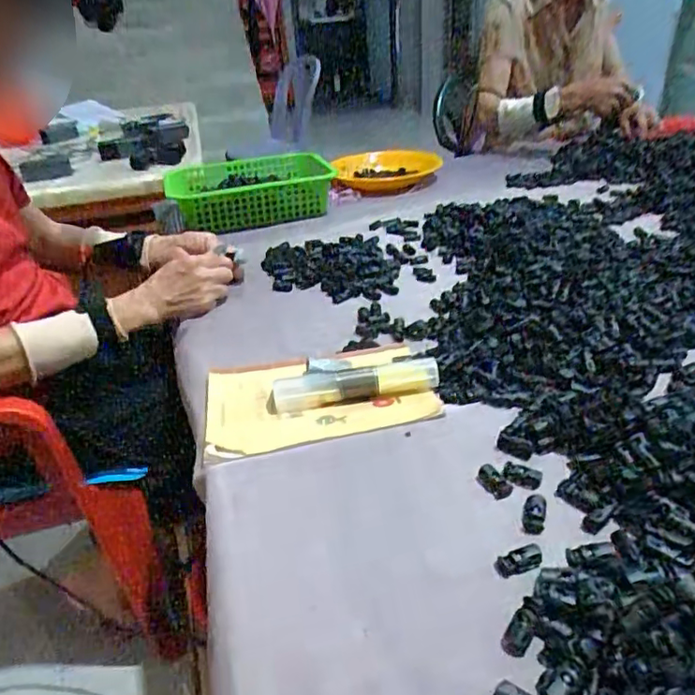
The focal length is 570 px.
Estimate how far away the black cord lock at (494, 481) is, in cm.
41.5
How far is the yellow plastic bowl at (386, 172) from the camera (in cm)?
117.9
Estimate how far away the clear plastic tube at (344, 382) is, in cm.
53.1
